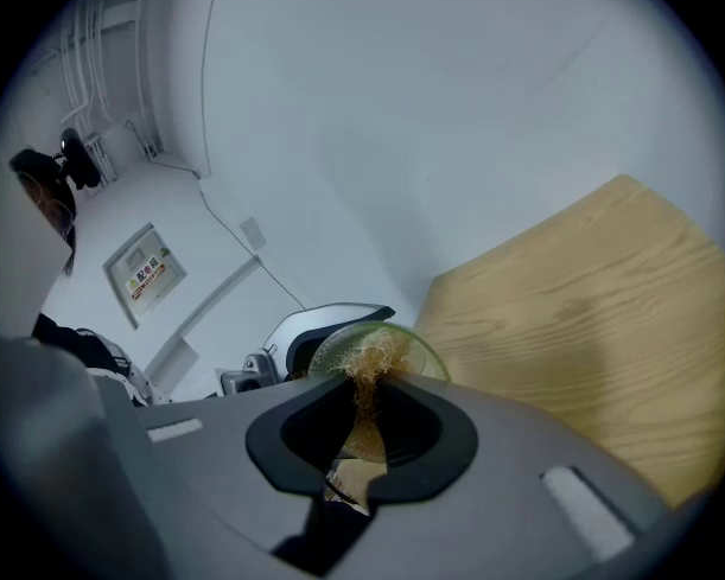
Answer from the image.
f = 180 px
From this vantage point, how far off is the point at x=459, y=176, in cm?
32.8 cm.
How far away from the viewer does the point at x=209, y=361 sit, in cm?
76.6 cm.
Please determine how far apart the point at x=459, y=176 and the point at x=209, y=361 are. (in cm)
130.9 cm.
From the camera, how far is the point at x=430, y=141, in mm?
304 mm.
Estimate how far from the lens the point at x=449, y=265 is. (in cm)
51.0 cm.
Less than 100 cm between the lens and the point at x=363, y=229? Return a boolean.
True
